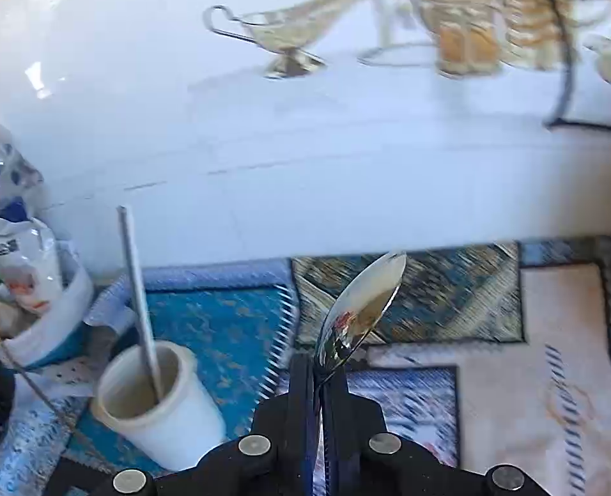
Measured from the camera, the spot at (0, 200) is 30.7 centimetres away.
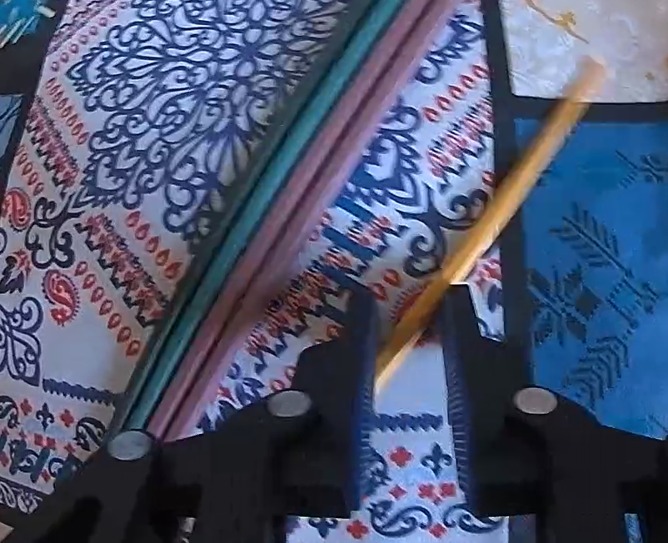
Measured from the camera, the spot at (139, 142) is 15.5 centimetres away.
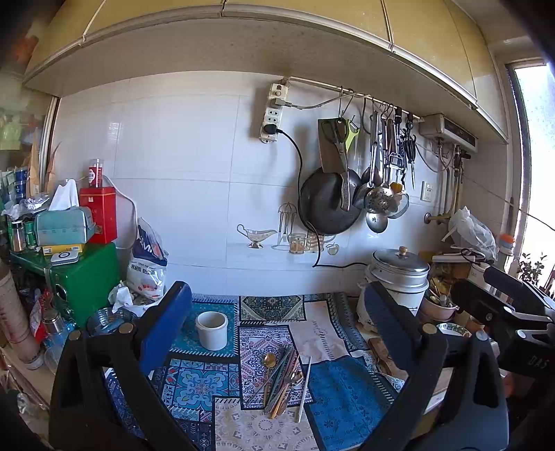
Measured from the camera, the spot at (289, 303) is 77.5 centimetres away.
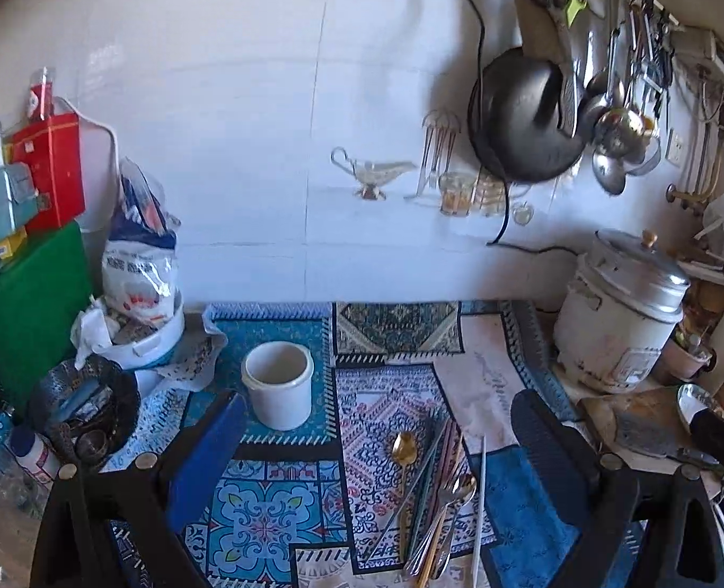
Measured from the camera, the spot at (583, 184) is 51.5 centimetres away.
